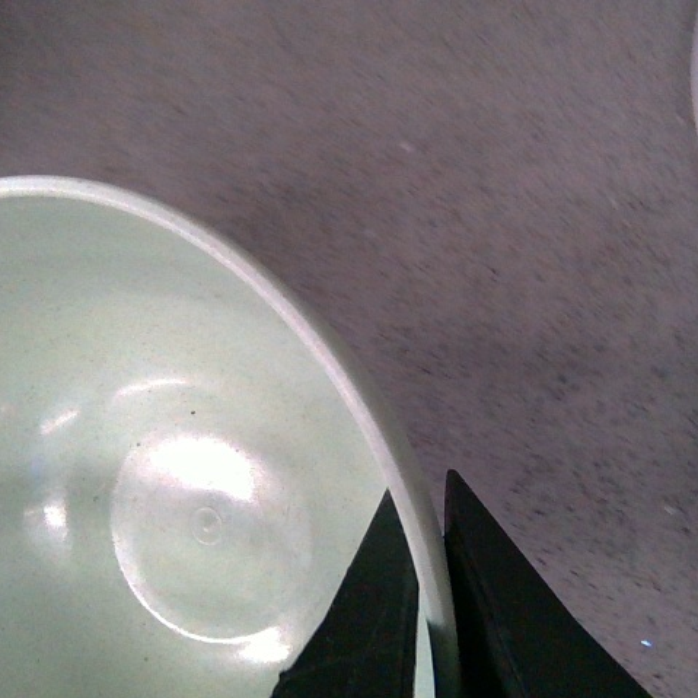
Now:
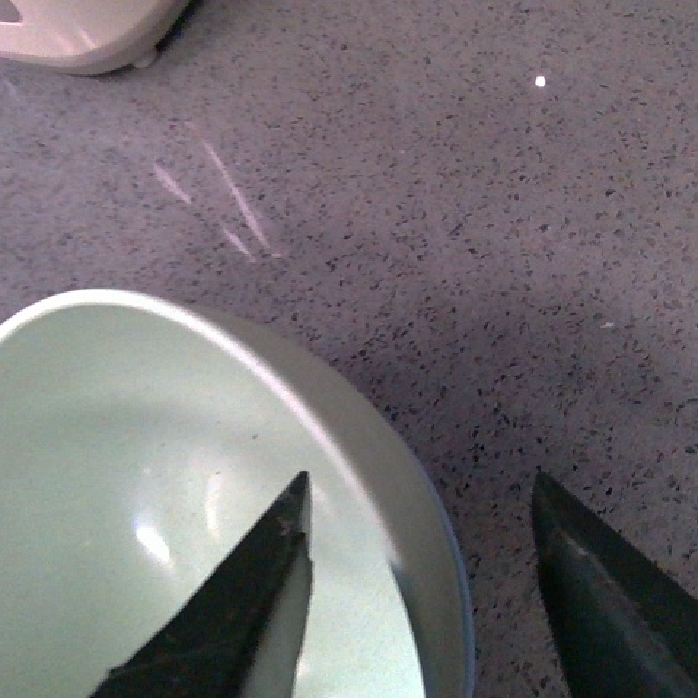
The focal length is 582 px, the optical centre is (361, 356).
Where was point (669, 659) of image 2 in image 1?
on the gripper
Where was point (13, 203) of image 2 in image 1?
out of view
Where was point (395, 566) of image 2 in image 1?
moved
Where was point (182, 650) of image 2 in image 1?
on the gripper
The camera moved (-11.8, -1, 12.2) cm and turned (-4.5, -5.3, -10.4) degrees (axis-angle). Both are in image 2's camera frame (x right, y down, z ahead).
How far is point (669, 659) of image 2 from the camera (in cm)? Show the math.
Match in image 1: it moves with the camera, so can't triangulate
Depth by eye ≈ 6.2 cm
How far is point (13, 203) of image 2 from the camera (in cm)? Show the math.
Match in image 1: out of view, so can't triangulate
Depth by eye ≈ 27.4 cm
